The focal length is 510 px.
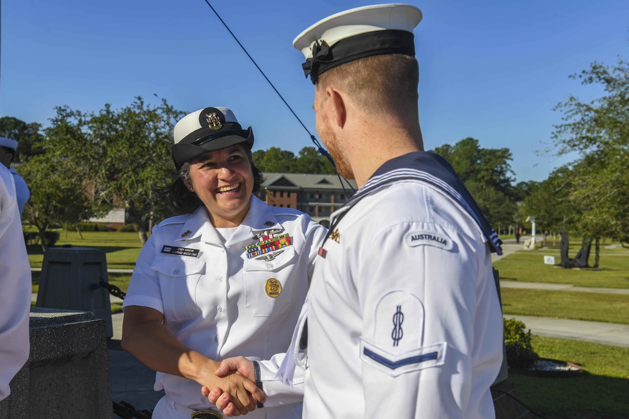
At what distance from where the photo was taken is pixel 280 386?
211cm

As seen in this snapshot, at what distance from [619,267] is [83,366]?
3300cm

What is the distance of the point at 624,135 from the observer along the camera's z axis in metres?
16.3

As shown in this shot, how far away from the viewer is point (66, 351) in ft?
8.20

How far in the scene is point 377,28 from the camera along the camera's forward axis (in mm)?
1494

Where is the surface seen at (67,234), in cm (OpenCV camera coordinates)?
(-2795, 280, 5794)

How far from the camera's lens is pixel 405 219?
3.74 ft

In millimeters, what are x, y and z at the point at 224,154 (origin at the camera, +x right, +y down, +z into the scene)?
(-467, -284, 2643)

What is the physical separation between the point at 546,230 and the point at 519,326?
63238 mm

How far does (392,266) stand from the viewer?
3.57 feet

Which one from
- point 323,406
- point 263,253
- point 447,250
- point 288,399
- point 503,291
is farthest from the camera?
point 503,291

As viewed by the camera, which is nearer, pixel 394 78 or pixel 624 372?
pixel 394 78

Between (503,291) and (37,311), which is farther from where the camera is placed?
(503,291)

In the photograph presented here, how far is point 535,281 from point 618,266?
1413 centimetres

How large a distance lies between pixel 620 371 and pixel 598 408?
184 cm

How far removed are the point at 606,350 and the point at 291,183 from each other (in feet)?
221

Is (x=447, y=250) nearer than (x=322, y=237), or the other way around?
(x=447, y=250)

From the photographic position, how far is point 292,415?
7.73 feet

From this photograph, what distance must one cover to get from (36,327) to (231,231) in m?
1.02

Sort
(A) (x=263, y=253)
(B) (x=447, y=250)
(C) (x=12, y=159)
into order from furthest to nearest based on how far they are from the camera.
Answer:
(C) (x=12, y=159) > (A) (x=263, y=253) > (B) (x=447, y=250)

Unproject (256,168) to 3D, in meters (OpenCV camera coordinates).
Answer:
(-0.34, -0.24, 3.00)

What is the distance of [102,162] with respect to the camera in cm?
2142

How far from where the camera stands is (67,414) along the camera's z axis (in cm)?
254
